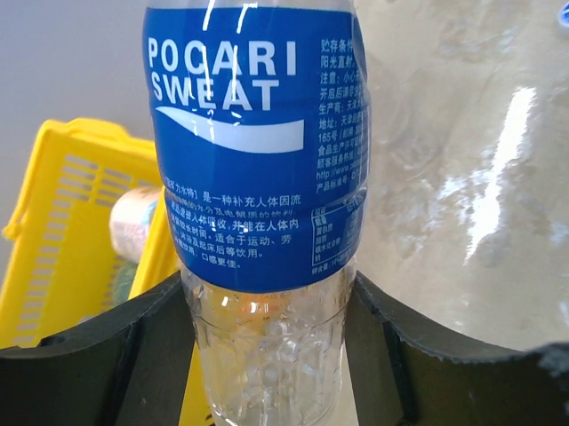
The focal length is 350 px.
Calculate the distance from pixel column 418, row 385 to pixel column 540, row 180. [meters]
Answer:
About 0.335 meters
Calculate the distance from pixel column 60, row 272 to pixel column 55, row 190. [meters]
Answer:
About 0.114 meters
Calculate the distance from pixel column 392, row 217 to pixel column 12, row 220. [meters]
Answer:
About 0.469 meters
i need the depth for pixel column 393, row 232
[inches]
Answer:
About 15.4 inches
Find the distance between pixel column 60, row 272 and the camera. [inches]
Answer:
About 18.6 inches
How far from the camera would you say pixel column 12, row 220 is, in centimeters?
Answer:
About 43.2 centimeters
